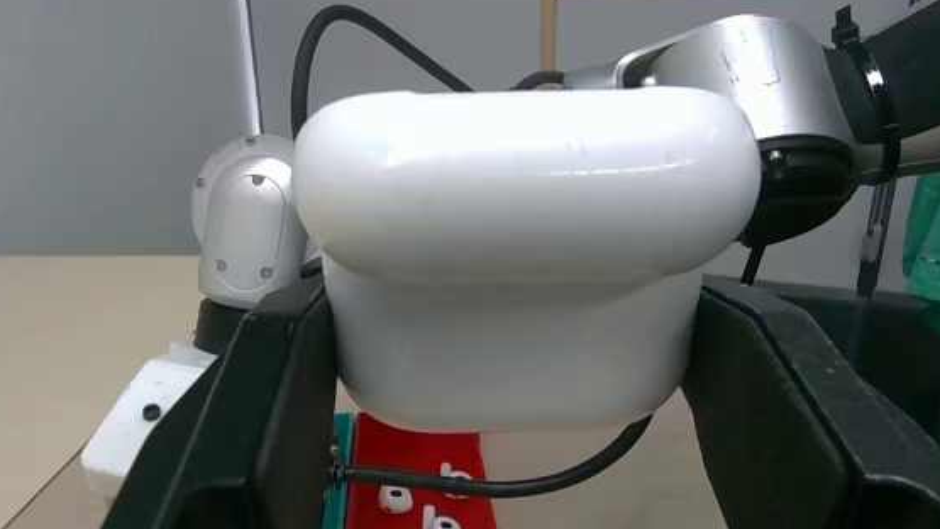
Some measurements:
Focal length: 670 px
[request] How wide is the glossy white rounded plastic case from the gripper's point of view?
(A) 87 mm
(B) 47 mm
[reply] B
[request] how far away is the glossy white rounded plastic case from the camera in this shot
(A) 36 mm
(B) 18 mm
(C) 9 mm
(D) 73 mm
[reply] D
